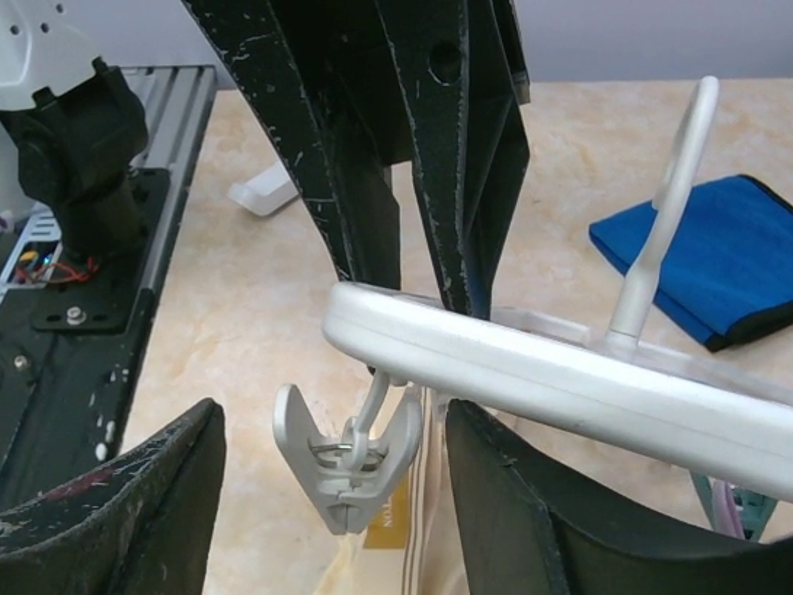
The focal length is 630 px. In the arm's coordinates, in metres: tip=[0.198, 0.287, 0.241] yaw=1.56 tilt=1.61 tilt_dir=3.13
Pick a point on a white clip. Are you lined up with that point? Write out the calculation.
White clip: pixel (349, 470)
Spot straight below the gripper: (340, 412)
Gap right in the image ~ 0.002 m
Gap up in the image ~ -0.016 m
Image right, in the arm's axes = (cos(yaw), sin(yaw)) = (cos(1.56), sin(1.56)) = (0.011, 1.000)
Image up, in the arm's axes = (-sin(yaw), cos(yaw)) = (-1.000, 0.011)
Move = gap right * image right + gap up * image up = 0.002 * (0.011, 1.000) + (-0.016) * (-1.000, 0.011) = (0.016, 0.002) m
Target = tip + move = (0.198, 0.287) + (0.016, 0.002) = (0.214, 0.289) m
Distance to move = sqrt(0.016**2 + 0.002**2) = 0.016 m
Lined up (within 0.02 m)? 0.016 < 0.02, so yes
